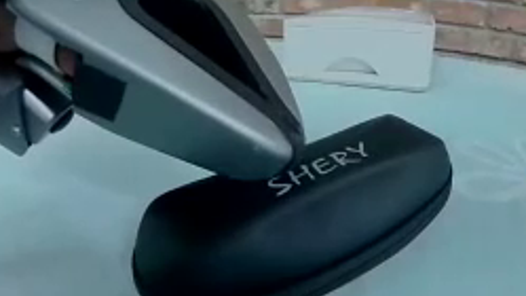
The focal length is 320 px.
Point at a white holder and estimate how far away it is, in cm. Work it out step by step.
Location: (355, 45)
Opposite edges: (282, 39), (434, 53)
Apparent size = sqrt((434 - 282)^2 + (53 - 39)^2) = 153 px
Actual size: about 20.6 cm
Depth = focal length * actual size / apparent size = 320 * 20.6 / 153 = 43.1 cm
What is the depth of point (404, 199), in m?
0.14
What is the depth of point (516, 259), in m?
0.16
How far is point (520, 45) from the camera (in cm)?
57.9
